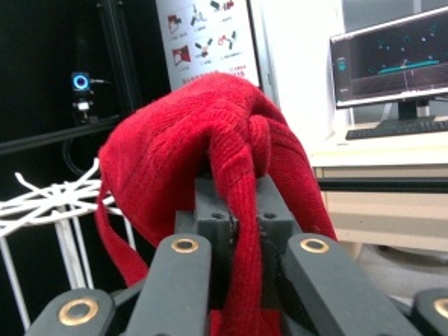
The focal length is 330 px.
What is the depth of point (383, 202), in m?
1.272
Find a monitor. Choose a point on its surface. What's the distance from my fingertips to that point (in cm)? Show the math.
Where the fingertips would meet: pixel (226, 191), depth: about 11.2 cm
Monitor: pixel (409, 55), depth: about 134.0 cm
Ahead = object depth - fingertip depth = 134.0 - 11.2 = 122.8 cm
Right of the fingertips: about 84.7 cm
Down from the fingertips: about -48.7 cm
Total distance = sqrt(ahead^2 + right^2 + down^2) = sqrt(122.8^2 + 84.7^2 + (-48.7)^2) = 156.9 cm
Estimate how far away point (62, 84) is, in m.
1.320
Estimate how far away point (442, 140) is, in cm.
113.3
